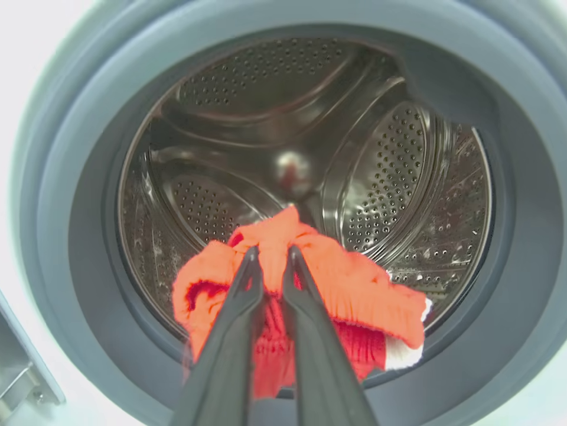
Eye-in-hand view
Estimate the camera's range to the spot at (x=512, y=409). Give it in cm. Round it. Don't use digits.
Twenty centimetres.
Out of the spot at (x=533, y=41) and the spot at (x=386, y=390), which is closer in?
The spot at (x=533, y=41).
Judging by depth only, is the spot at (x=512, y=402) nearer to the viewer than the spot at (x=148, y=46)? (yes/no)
No.
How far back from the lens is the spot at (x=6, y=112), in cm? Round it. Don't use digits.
Twelve centimetres.
